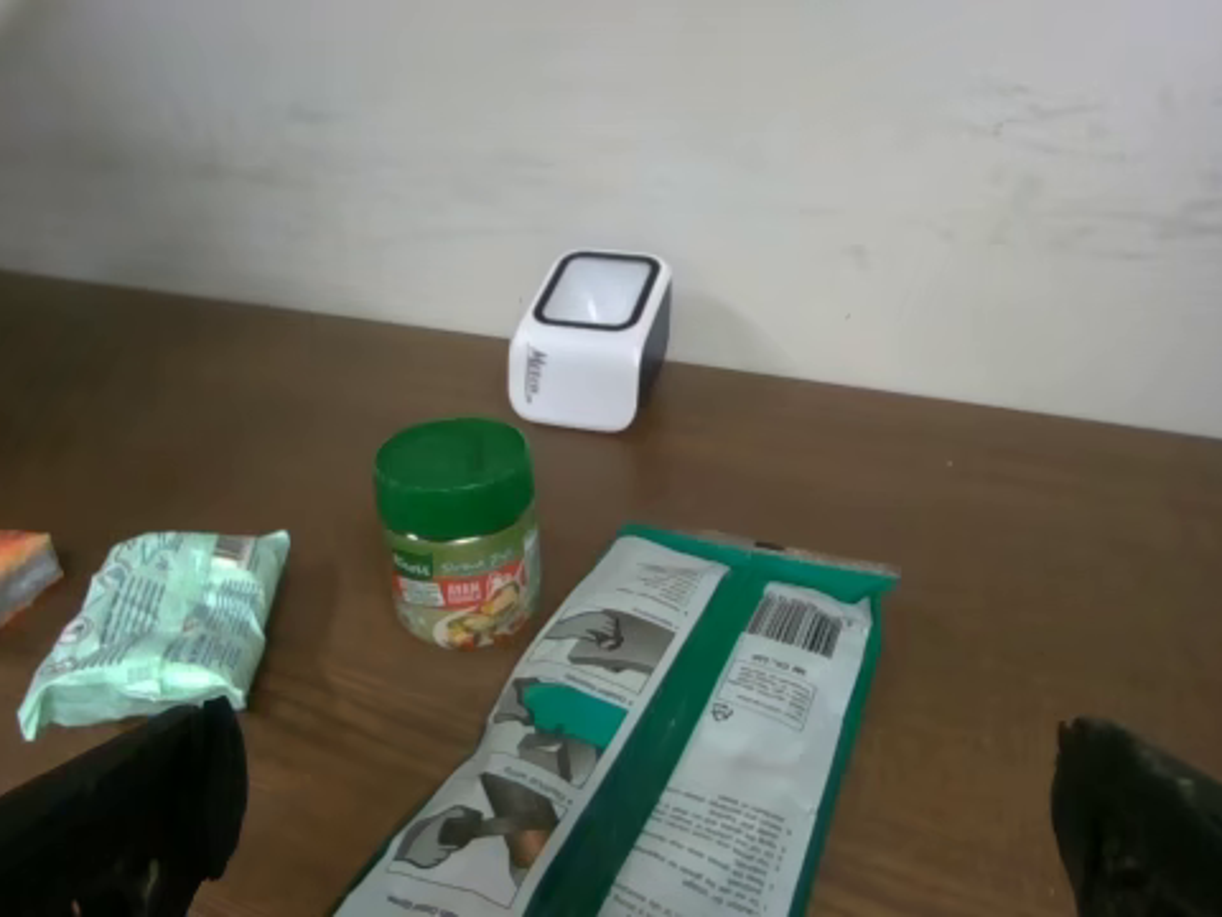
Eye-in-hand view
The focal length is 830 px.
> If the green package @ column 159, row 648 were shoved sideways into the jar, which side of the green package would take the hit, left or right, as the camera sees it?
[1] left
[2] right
[2] right
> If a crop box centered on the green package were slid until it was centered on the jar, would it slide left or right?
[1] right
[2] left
[1] right
